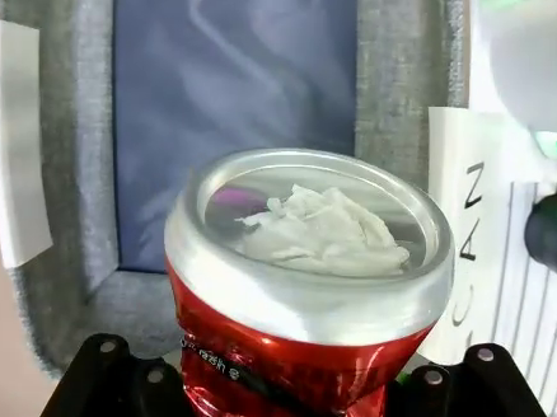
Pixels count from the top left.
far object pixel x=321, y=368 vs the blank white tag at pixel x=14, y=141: The blank white tag at pixel x=14, y=141.
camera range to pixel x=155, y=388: 10 centimeters.
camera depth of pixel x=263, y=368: 9 centimeters.
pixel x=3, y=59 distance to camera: 19 centimeters.
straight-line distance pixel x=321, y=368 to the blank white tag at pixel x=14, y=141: 20 centimeters.
